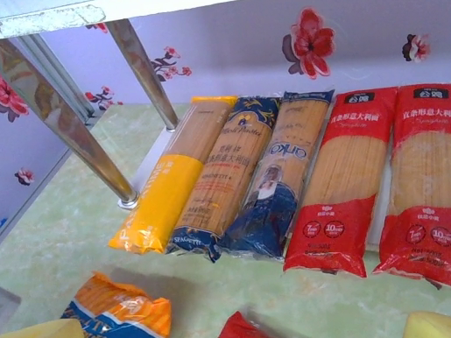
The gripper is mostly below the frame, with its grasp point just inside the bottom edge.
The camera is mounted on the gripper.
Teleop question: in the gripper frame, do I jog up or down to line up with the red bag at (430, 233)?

down

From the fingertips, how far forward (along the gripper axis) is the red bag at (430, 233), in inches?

around 8.0 in

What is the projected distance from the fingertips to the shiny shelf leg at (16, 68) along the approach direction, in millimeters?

around 291 mm

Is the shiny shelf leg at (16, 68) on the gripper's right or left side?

left

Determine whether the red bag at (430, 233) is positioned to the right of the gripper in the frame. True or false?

true

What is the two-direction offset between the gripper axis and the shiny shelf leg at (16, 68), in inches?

8.8 in to the left, then 1.9 in up

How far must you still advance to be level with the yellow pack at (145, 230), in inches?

around 11.9 in

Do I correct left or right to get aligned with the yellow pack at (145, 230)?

left

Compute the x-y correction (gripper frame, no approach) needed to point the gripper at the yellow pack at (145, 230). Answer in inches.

4.6 in to the left, then 5.7 in down

